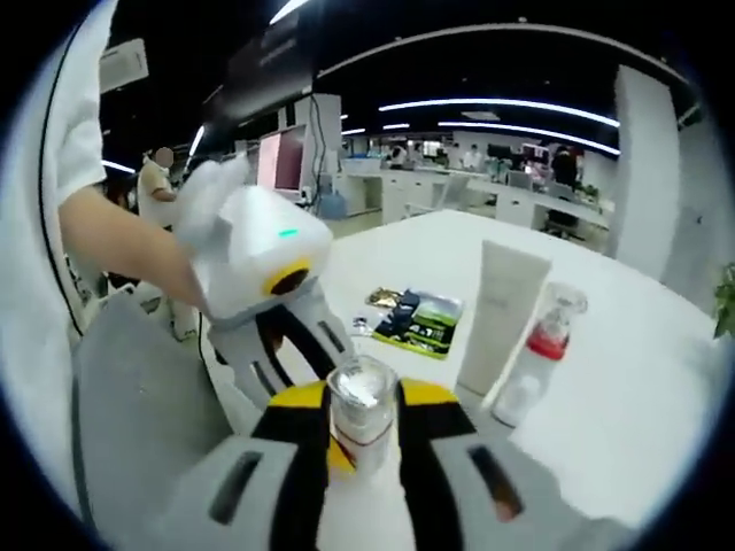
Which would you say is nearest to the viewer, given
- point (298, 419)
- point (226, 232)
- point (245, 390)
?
point (298, 419)

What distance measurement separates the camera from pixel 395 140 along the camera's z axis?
16.312ft

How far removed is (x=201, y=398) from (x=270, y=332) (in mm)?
201

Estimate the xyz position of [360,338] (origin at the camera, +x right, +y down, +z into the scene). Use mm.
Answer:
(-7, 96, 353)

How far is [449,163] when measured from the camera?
495.5 centimetres

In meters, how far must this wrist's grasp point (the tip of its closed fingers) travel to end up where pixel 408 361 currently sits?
0.195

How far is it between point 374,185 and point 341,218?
813mm

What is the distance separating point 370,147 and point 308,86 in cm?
535.2

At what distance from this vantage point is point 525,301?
159mm

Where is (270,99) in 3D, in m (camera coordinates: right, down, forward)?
(-0.269, -0.498, 0.512)

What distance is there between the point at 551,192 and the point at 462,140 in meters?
3.006

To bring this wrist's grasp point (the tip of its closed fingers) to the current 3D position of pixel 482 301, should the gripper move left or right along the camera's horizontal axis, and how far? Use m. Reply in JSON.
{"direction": "right", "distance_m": 0.089}

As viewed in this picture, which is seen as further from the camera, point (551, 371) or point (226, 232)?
point (551, 371)

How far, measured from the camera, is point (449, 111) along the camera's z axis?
4478 mm

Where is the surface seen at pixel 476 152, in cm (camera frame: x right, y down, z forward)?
(249.8, -275.1, 450.4)

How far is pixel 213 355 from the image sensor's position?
304mm

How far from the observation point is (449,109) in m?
4.427

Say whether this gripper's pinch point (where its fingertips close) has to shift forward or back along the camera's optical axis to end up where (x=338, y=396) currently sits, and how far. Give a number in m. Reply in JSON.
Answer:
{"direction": "back", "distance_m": 0.025}

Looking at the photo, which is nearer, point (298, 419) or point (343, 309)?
point (298, 419)

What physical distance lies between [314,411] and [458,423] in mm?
54

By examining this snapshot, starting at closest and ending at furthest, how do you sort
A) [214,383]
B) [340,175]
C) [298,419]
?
[298,419] → [214,383] → [340,175]

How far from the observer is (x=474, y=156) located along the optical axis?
14.884ft

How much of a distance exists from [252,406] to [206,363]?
4.68 inches

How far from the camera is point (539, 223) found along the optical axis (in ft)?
6.812

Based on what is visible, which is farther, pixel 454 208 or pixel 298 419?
pixel 454 208

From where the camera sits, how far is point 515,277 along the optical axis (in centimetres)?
16.1

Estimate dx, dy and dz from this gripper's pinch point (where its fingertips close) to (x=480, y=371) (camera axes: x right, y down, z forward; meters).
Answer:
(0.103, 0.041, 0.077)
